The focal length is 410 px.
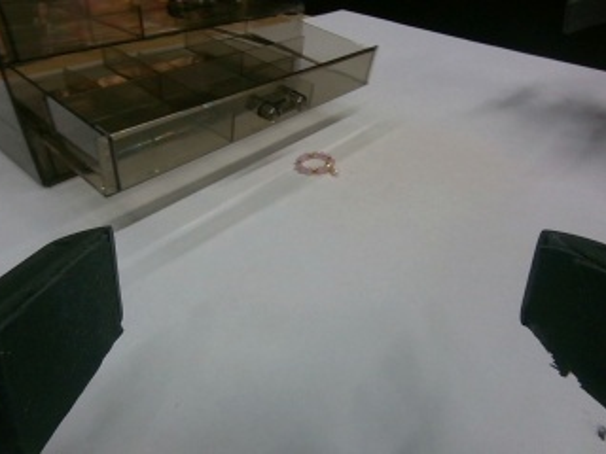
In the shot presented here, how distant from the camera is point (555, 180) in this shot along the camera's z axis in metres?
0.302

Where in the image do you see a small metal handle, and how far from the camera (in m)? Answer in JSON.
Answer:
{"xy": [277, 103], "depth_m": 0.245}

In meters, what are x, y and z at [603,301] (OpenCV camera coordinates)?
(0.050, 0.013, 0.071)

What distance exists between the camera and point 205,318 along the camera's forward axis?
180 mm

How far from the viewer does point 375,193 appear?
0.268 meters

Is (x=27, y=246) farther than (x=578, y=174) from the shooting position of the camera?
No

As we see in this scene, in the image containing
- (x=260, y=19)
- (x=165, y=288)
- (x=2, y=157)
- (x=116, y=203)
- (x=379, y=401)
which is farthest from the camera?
(x=260, y=19)

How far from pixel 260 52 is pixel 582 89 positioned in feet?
1.193

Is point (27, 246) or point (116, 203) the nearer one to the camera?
point (27, 246)

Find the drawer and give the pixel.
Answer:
[194,104]

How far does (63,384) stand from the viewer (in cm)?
6.7

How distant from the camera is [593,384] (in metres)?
0.073

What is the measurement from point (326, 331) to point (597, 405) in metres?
0.112

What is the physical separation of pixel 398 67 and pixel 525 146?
182mm

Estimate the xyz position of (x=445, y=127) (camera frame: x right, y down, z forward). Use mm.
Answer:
(120, -84, 353)

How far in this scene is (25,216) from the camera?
21.7 cm

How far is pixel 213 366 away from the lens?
163 millimetres

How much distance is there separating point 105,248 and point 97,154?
0.117 metres

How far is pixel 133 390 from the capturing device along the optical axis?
15.2 cm
